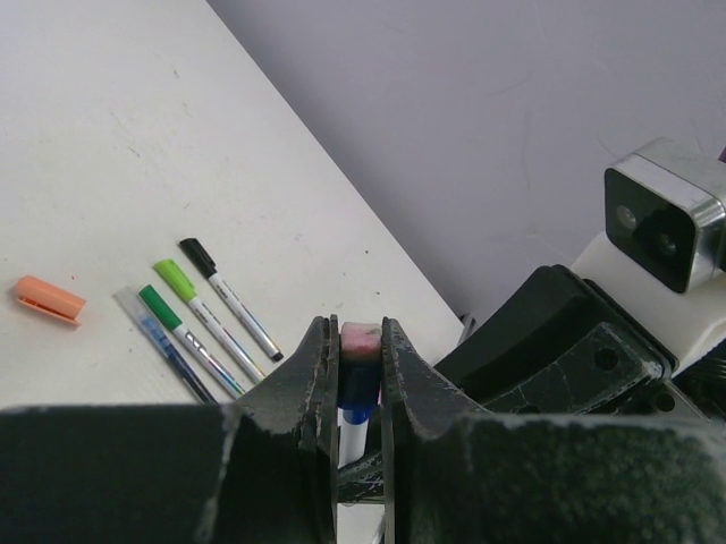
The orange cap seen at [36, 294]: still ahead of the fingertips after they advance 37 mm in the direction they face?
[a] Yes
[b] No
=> [a]
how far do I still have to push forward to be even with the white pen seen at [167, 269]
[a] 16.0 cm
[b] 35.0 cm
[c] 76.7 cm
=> [a]
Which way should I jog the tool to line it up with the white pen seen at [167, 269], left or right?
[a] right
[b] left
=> [b]
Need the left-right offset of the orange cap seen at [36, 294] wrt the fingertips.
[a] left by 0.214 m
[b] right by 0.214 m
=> [a]
